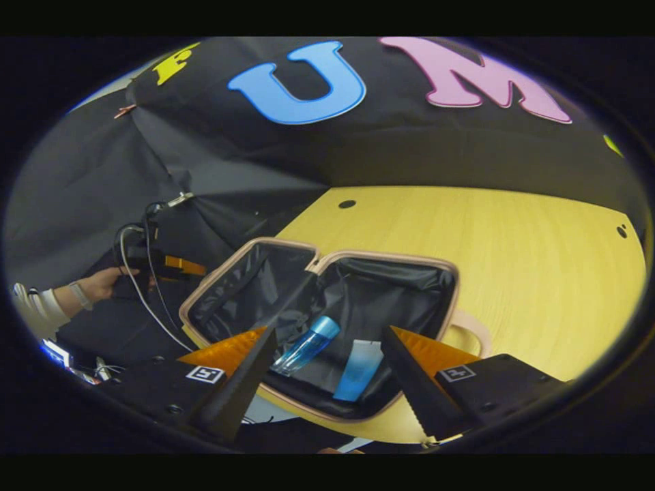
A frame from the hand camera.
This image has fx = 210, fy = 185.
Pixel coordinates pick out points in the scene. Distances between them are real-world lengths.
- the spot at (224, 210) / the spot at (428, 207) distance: 623 millimeters
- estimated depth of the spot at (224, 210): 627 millimeters
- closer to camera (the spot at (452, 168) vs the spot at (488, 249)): The spot at (488, 249)
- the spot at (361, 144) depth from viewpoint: 488 millimeters
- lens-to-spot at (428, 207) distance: 479 millimeters
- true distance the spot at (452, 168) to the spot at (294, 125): 441 millimeters
